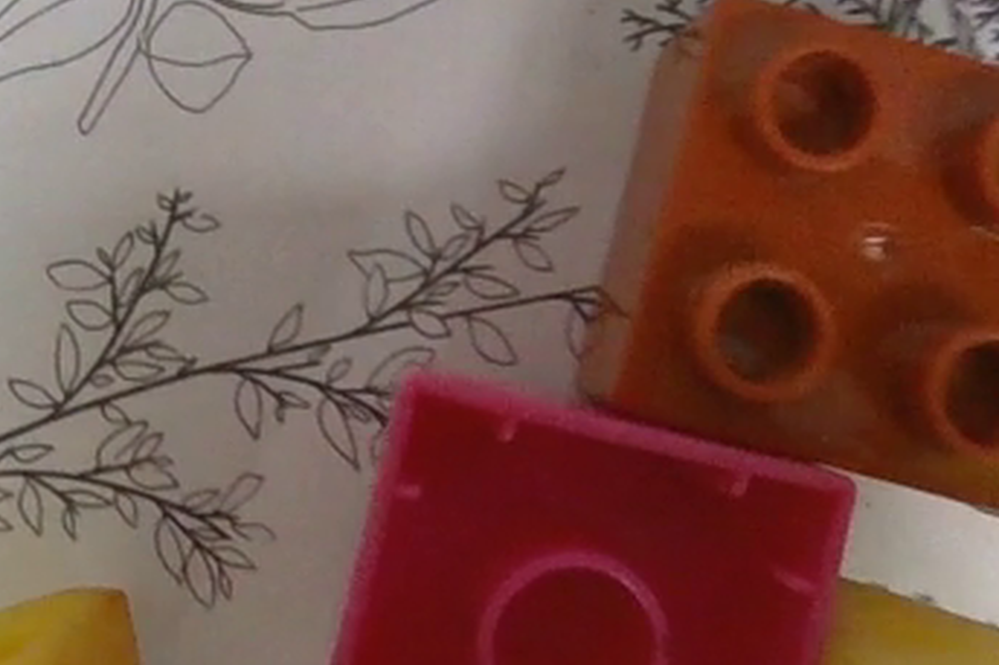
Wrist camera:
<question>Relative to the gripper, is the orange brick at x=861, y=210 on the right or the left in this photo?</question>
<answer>Right.</answer>
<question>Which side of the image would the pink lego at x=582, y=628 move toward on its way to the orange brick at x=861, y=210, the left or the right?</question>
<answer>Right.</answer>
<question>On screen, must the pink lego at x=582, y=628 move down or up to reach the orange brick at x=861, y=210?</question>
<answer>Up.</answer>
